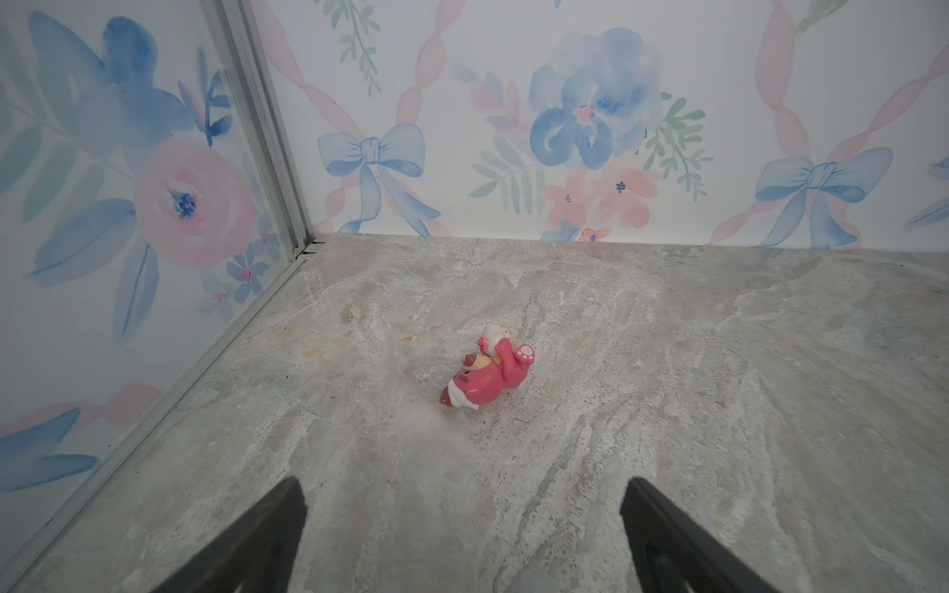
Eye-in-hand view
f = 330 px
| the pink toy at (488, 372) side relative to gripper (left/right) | right |
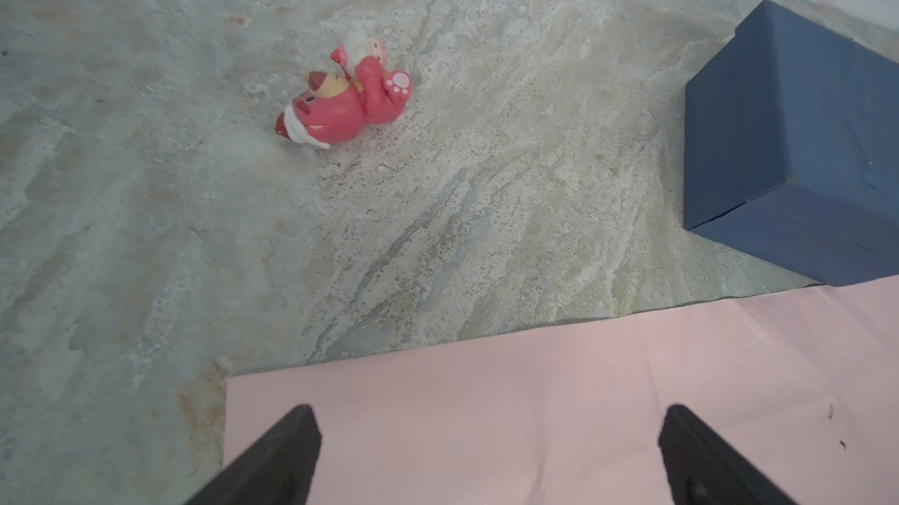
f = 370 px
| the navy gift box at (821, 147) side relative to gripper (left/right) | right |
